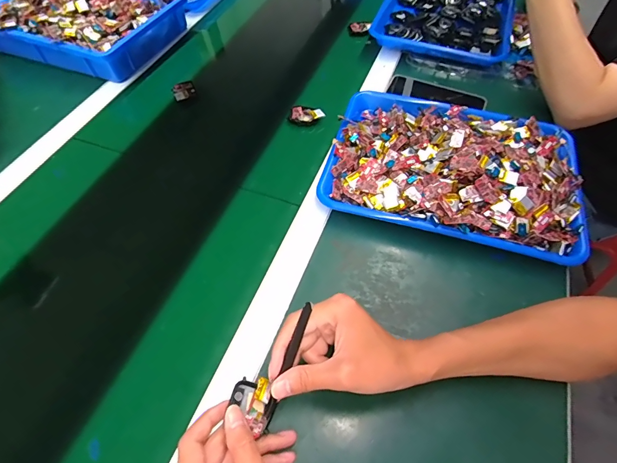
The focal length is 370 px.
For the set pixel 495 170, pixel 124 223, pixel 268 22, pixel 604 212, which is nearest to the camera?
pixel 495 170

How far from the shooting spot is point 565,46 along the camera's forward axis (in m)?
0.525

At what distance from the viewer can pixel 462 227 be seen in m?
0.434

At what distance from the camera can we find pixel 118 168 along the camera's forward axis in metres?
0.824

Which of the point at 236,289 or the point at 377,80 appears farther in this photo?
the point at 377,80

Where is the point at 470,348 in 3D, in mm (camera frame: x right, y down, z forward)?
(144, 104, 325)

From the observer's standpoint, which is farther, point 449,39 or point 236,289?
point 449,39

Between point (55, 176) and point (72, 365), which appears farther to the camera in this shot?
point (72, 365)

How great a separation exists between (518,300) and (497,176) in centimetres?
14.5

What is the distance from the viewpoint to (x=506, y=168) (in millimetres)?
447

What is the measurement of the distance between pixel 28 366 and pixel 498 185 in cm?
85.2

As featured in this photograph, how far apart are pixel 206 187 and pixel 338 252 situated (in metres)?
0.547

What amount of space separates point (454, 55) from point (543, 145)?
251 mm

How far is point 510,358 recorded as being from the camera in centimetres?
33.7

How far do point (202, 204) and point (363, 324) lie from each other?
68.4 centimetres

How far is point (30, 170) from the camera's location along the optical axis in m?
0.548

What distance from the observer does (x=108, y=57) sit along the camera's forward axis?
620mm

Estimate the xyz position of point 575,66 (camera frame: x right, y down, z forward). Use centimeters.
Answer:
(38.1, -23.5, 52.2)

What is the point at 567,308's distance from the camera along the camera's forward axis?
1.147 ft

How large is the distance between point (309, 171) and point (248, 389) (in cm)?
31.3

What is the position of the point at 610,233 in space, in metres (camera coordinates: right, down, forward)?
(0.619, 0.003, 0.747)

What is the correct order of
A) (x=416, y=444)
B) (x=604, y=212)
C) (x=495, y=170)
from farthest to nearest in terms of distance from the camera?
(x=604, y=212)
(x=495, y=170)
(x=416, y=444)

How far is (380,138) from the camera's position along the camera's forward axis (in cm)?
52.8
